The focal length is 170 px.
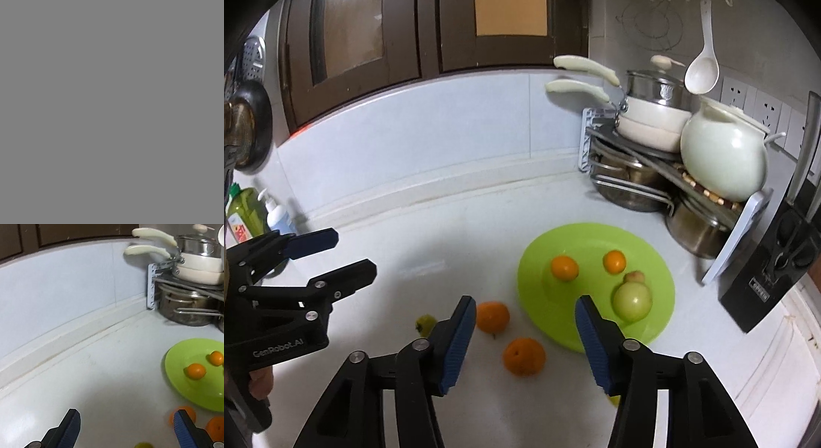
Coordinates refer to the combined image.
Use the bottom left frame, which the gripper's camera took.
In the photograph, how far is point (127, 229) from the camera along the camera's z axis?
50.5 cm

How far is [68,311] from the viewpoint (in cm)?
42.3

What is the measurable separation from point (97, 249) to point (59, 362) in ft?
0.967

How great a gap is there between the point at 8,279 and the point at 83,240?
23.5cm

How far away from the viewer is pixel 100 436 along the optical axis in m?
0.233

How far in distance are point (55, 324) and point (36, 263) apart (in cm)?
15.8

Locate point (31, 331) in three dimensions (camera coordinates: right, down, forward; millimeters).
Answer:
(-185, -15, 371)

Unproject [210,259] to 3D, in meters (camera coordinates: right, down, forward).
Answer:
(0.264, -0.229, 0.395)

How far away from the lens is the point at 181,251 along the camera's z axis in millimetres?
440

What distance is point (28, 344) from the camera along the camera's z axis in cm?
37.3

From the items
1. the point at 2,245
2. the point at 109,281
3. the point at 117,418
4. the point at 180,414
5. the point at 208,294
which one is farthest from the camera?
the point at 109,281

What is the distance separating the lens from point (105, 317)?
489mm

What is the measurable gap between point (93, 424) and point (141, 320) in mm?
361

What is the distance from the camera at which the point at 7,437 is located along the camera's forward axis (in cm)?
23.2

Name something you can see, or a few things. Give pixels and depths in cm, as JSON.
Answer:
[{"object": "white counter", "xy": [101, 379], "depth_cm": 33.9}]

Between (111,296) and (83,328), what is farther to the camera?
(111,296)

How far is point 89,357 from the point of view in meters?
0.399

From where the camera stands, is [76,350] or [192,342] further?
[76,350]
